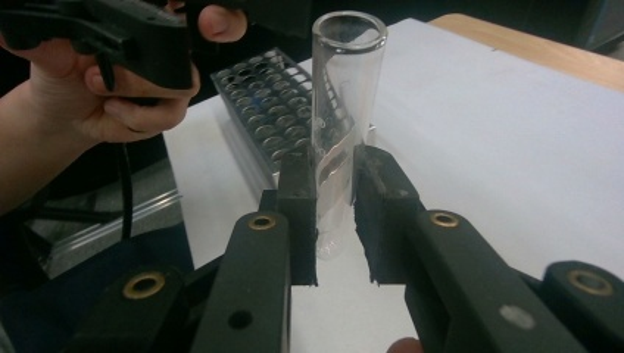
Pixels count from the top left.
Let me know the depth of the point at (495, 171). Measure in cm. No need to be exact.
Roughly 32 cm from the viewpoint.
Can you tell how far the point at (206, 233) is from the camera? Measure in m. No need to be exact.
Depth: 0.34 m.
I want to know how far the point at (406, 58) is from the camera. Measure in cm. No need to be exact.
Close to 51 cm.
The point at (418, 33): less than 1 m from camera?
yes
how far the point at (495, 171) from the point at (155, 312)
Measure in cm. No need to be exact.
34 cm
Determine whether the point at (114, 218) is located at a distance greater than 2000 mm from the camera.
no
